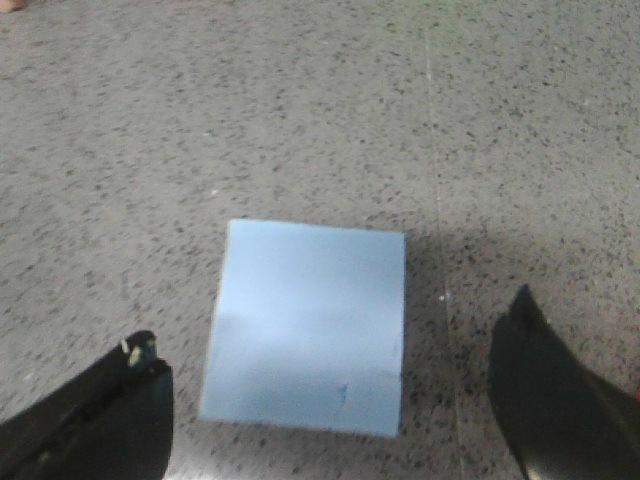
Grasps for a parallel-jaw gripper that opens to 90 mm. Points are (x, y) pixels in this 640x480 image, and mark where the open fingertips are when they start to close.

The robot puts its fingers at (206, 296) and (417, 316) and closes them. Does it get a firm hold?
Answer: Yes

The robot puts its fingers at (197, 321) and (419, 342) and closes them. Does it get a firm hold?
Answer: Yes

